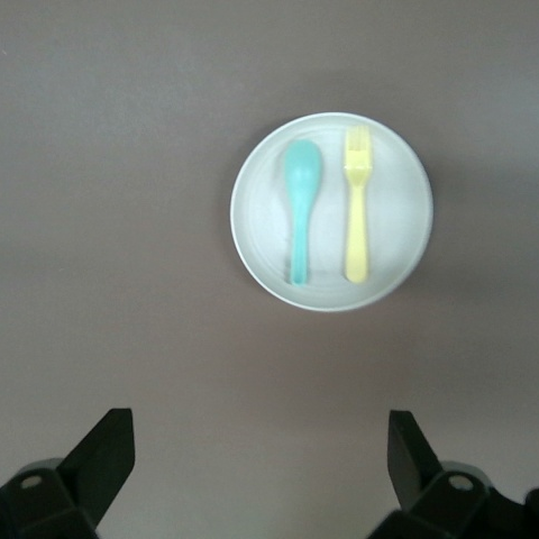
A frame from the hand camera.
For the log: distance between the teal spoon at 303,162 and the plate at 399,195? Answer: 0.102 m.
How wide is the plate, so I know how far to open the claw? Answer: 0.202 m.
